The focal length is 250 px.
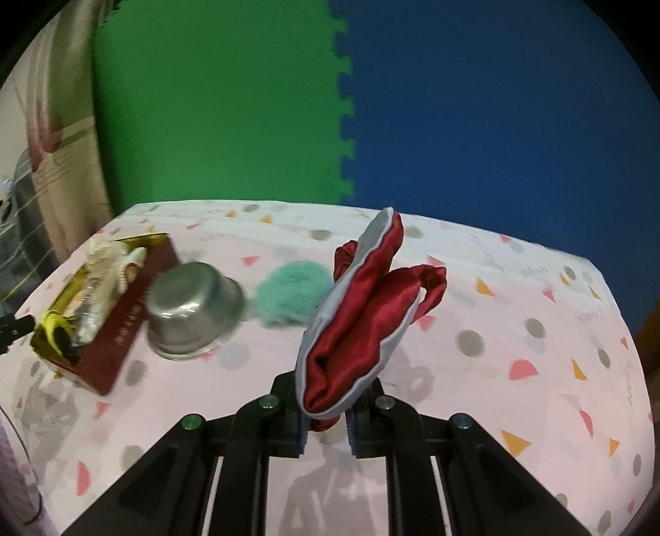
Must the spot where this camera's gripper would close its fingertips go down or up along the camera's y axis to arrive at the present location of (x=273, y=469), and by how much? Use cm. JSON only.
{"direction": "down", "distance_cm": 9.6}

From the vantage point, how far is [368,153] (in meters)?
0.375

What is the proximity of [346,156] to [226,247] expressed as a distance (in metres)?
0.246

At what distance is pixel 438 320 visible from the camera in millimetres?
241

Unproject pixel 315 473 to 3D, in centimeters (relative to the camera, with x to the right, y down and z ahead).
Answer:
(-0.7, 13.3, 14.2)

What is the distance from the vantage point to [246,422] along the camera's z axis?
0.217ft

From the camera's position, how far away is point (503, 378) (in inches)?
7.13

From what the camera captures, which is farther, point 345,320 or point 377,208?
point 377,208

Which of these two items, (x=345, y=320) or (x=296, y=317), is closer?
(x=345, y=320)

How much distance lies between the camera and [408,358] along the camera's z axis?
212 millimetres

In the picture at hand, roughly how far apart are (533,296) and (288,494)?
0.355m

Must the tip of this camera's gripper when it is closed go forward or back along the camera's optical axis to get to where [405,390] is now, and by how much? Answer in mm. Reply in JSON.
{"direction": "forward", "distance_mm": 60}

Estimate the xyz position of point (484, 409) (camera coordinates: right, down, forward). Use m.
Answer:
(0.133, 0.105, 0.164)

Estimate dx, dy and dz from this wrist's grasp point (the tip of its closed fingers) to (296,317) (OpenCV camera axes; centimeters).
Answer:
(-2.8, -0.6, 10.4)

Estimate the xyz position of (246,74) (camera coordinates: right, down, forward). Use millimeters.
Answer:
(-142, -376, 322)

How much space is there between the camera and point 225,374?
0.670 ft

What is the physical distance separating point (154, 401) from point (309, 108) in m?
0.456

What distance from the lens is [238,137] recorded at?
411mm

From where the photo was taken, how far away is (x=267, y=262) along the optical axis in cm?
32.4

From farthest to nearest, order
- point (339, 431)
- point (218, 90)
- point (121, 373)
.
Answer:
point (218, 90) > point (121, 373) > point (339, 431)

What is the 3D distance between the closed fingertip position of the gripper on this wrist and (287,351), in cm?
10.4

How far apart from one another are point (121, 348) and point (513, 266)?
20.52 inches

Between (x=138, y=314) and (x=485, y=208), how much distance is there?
1.742 feet

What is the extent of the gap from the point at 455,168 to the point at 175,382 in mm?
465

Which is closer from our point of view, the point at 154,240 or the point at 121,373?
the point at 121,373

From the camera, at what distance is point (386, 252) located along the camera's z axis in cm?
8.5

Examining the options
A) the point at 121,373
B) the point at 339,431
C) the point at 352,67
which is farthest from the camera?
the point at 352,67
